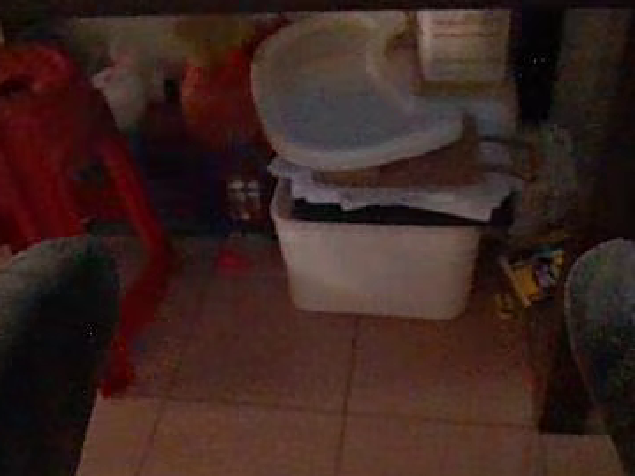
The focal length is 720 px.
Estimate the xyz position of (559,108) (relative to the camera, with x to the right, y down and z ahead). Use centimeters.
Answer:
(39.2, -20.9, 117.4)

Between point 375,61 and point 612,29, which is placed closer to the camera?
point 612,29

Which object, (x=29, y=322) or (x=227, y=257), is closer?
(x=29, y=322)

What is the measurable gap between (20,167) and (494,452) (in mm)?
696

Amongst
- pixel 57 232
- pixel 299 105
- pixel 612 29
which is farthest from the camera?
pixel 299 105

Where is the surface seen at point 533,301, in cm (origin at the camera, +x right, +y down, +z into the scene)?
(32.2, 9.4, 108.2)

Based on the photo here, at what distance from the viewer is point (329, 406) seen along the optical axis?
1025mm

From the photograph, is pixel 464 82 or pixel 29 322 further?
pixel 464 82

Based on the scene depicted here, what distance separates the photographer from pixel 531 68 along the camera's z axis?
1.153 m

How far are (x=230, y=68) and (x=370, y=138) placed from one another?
12.68 inches

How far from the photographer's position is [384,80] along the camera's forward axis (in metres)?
1.132

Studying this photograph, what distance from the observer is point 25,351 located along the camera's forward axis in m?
0.070

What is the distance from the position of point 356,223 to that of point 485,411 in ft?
1.022

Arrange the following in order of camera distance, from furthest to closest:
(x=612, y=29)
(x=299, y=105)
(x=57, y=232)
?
1. (x=299, y=105)
2. (x=57, y=232)
3. (x=612, y=29)

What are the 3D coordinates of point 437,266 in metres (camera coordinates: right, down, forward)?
(0.173, 0.040, 1.042)

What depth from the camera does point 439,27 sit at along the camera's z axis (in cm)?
108.6

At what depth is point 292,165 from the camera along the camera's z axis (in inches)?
41.00

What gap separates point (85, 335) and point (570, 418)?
95.7 centimetres

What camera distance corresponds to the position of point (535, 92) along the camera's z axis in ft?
3.841

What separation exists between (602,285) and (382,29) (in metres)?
1.210

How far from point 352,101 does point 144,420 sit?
564 millimetres

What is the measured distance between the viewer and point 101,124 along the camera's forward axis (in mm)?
1004

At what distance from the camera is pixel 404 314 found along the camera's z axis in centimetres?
113.3
